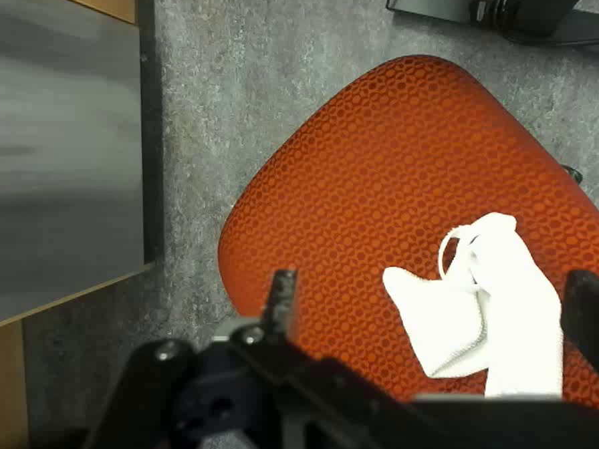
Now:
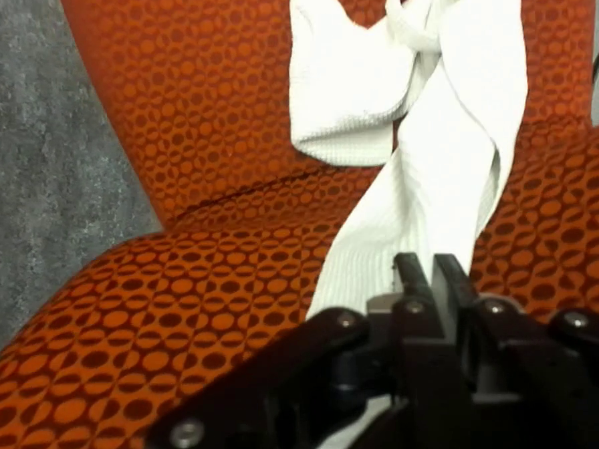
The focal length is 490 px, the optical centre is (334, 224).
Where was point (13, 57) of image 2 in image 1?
[209, 273]
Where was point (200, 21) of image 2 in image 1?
[337, 294]
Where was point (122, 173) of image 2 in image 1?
hidden
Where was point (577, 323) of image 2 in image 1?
on the gripper
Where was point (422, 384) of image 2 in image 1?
on the gripper
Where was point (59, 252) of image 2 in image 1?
hidden
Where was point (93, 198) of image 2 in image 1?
hidden
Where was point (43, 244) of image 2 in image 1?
hidden
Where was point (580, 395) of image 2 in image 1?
on the gripper
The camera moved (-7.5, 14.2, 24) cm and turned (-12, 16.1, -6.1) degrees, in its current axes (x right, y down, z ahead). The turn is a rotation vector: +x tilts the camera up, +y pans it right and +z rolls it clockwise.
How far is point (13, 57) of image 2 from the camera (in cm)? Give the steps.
In image 1: (209, 273)
Lens distortion: small
Without the rotation = (209, 273) rotated by (12, -16.1, 6.1) degrees = (46, 146)
Parallax in y = 146 - 57 = 89 px
Pixels from centre = 146 - 224 = -78 px
Depth = (focal length * move down - pixels from centre * move ahead) / parallax = (490 * 14.2 - (-78) * 24) / 89 = (6958 - (-1872)) / 89 = 8830 / 89 = 99.2 cm
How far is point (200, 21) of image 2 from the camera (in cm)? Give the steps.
In image 1: (337, 294)
Lens distortion: small
Without the rotation = (337, 294) rotated by (12, -16.1, 6.1) degrees = (194, 183)
Parallax in y = 183 - 21 = 162 px
Pixels from centre = 183 - 224 = -41 px
Depth = (focal length * move down - pixels from centre * move ahead) / parallax = (490 * 14.2 - (-41) * 24) / 162 = (6958 - (-984)) / 162 = 7942 / 162 = 49.0 cm
